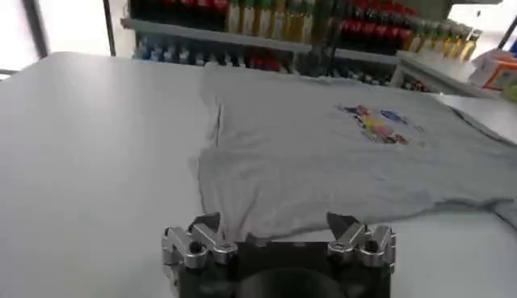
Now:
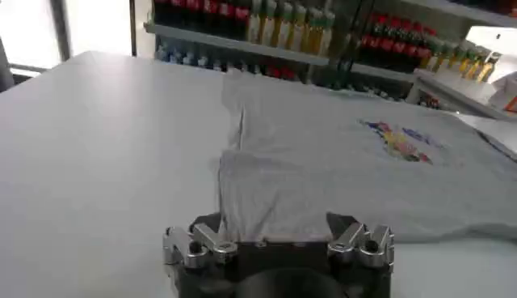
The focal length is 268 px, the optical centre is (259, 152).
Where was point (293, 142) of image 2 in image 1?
[269, 133]
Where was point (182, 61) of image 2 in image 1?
[163, 57]
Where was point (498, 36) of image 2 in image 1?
[478, 13]
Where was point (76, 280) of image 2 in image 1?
[41, 285]
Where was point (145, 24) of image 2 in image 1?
[122, 20]
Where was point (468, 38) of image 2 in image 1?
[449, 17]
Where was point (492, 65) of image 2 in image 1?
[473, 42]
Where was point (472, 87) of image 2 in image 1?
[453, 66]
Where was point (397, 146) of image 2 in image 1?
[375, 130]
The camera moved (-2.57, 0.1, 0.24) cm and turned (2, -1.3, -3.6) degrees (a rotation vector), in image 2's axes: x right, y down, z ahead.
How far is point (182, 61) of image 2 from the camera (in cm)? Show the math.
Match in image 1: (163, 57)
Lens distortion: small
Corrected for the turn = (163, 57) rotated by (-2, 1.3, 3.6) degrees = (177, 63)
Shift in x = 177 - 182 = -5 px, too small to triangulate
Depth: about 134.5 cm
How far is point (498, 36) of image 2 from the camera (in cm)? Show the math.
Match in image 1: (478, 13)
Lens distortion: small
Corrected for the turn = (478, 13) rotated by (-2, 1.3, 3.6) degrees = (493, 36)
Shift in x = 493 - 498 = -5 px, too small to triangulate
Depth: about 153.5 cm
